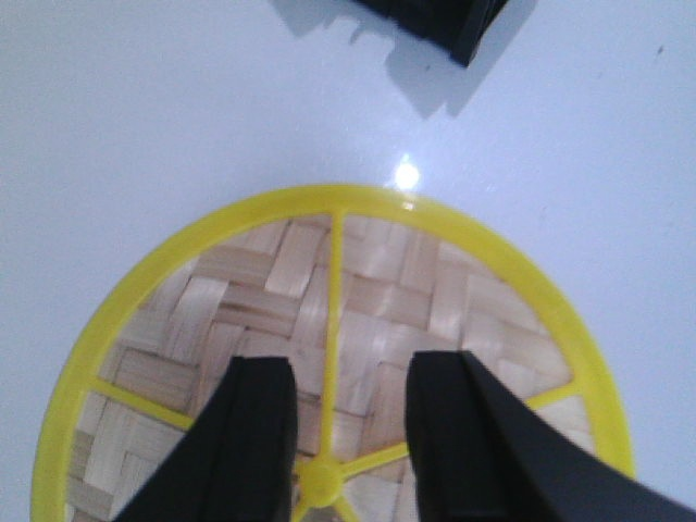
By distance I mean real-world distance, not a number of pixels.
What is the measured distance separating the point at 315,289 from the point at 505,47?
0.30 meters

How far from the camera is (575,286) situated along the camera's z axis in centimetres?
35.8

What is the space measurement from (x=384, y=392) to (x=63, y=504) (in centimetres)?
11.7

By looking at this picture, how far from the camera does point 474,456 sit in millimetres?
84

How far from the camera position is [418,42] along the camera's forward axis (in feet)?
1.35

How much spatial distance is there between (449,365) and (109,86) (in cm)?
37.8

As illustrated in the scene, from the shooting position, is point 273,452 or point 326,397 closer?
point 273,452

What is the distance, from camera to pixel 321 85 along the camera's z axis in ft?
1.32

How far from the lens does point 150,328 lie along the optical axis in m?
0.20

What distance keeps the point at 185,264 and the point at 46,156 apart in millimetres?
243

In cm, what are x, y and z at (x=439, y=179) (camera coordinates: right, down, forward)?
(6.8, -4.9, 38.0)

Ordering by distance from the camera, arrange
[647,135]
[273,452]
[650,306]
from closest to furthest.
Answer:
[273,452] < [650,306] < [647,135]

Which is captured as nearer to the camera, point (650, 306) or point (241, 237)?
point (241, 237)

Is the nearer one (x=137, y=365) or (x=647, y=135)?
(x=137, y=365)

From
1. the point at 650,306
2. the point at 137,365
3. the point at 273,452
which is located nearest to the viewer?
the point at 273,452

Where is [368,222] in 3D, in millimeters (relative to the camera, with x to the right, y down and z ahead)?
(9, -10, 206)

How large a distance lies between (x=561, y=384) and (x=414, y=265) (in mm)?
68

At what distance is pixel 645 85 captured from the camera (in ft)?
1.32

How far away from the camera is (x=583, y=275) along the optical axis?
14.18 inches

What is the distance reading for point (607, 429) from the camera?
193 mm

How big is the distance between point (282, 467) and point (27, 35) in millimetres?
446

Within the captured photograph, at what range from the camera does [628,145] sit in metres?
0.39

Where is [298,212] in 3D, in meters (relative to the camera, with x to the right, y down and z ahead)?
(-0.018, -0.014, 0.208)
